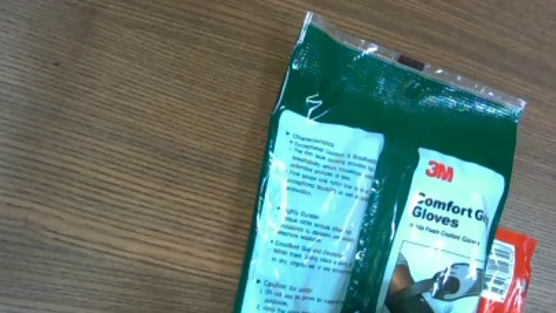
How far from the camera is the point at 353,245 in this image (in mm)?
207

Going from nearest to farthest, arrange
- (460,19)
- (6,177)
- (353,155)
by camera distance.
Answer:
(6,177)
(353,155)
(460,19)

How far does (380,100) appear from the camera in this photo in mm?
214

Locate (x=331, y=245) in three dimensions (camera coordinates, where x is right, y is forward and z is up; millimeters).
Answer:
(24, 202, -41)

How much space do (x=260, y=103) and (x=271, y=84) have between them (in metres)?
0.011

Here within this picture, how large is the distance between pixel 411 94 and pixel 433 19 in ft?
0.169

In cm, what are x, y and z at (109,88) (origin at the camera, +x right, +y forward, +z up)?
(-7.3, 19.2, 2.9)

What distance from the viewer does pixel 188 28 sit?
0.204 meters

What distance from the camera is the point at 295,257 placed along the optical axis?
7.70 inches

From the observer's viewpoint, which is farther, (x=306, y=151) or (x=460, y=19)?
(x=460, y=19)

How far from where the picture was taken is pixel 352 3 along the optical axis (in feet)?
0.753

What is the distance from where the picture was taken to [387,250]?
0.215 m

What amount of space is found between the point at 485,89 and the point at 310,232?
125mm

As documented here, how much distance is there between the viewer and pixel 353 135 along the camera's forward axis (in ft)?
0.684

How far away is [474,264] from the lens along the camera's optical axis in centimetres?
22.6

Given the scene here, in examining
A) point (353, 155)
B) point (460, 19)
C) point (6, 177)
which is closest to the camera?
point (6, 177)

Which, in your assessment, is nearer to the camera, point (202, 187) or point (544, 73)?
point (202, 187)

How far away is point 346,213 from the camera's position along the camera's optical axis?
20.5 cm

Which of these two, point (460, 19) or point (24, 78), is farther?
point (460, 19)

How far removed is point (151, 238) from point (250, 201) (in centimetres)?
4.8

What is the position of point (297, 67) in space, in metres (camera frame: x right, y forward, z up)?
(0.008, 0.205, 0.040)

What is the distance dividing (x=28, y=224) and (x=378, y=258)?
0.157 meters

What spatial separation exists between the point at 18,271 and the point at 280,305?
111mm
